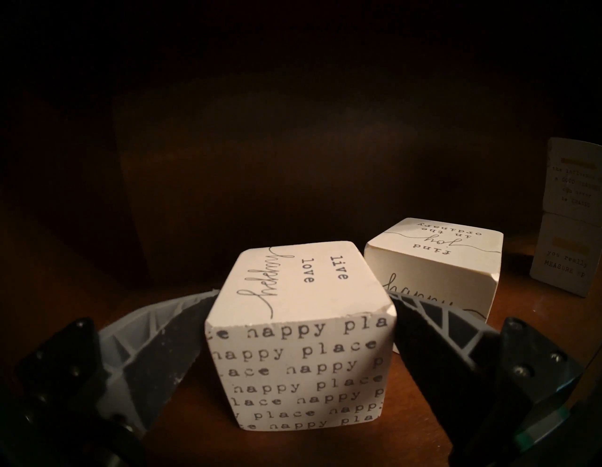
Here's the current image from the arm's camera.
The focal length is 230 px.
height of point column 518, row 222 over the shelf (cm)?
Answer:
0.0 centimetres
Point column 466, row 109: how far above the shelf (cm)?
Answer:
19.4 centimetres
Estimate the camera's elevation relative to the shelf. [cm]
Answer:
13.0 centimetres
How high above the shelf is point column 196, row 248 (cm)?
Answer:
3.2 centimetres
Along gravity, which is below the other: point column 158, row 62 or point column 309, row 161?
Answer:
Point column 309, row 161
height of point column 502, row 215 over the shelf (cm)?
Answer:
2.1 centimetres
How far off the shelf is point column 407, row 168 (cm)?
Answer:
11.1 centimetres
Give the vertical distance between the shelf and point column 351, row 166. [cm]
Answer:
12.0 centimetres
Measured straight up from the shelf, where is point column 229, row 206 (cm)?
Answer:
8.4 centimetres
